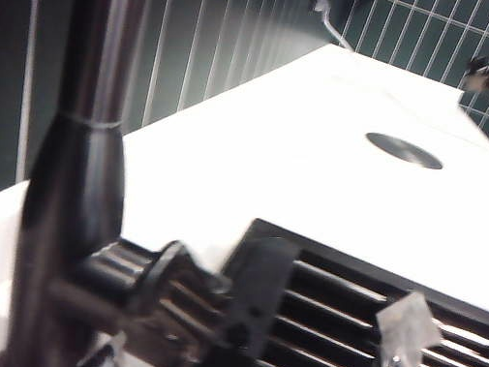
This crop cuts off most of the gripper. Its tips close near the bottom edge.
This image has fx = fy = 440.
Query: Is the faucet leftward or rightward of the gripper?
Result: left
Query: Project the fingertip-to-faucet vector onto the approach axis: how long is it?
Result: 0.068 m
